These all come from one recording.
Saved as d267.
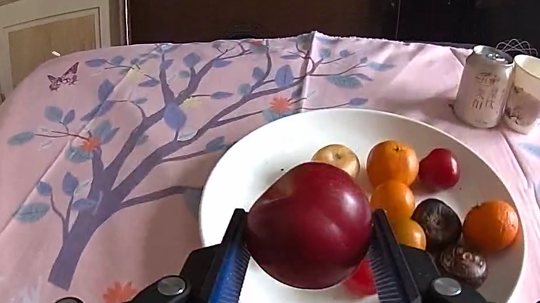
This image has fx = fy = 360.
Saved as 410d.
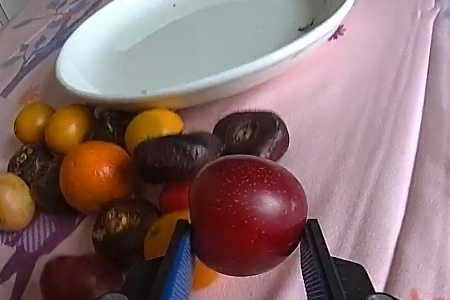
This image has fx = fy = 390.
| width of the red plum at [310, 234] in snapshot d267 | 4.0 cm |
